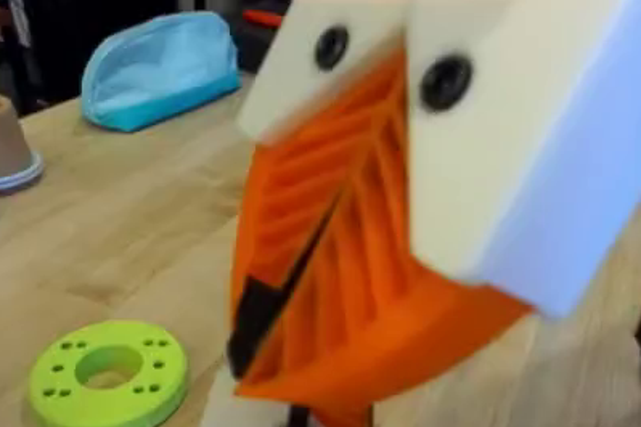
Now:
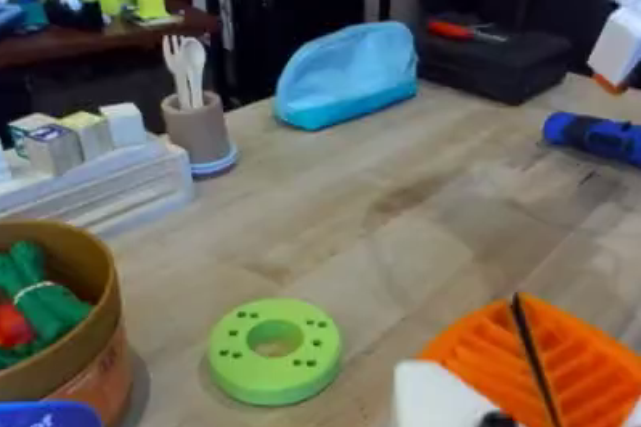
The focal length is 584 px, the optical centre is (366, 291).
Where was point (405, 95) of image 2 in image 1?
[228, 89]
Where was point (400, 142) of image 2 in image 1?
[228, 138]
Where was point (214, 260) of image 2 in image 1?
[26, 288]
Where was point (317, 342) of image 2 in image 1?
[159, 364]
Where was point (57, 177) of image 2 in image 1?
out of view
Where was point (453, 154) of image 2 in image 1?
hidden
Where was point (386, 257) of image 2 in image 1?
[226, 261]
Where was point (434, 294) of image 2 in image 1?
hidden
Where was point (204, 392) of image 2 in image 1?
out of view
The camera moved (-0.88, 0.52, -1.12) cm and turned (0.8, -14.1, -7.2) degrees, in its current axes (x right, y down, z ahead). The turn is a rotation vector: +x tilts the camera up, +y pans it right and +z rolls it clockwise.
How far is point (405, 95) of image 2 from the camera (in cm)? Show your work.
Same point in image 1: (228, 89)
Lens distortion: small
With the camera's turn undone = (228, 89) rotated by (-0.8, 14.1, 7.2) degrees = (399, 96)
Shift in x = 399 − 405 = -6 px, too small to triangulate
Estimated depth ≈ 79.6 cm
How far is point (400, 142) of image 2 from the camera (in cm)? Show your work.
Same point in image 1: (228, 138)
Lens distortion: small
With the camera's turn undone = (228, 138) rotated by (-0.8, 14.1, 7.2) degrees = (393, 143)
Shift in x = 393 − 400 = -7 px, too small to triangulate
Estimated depth ≈ 69.4 cm
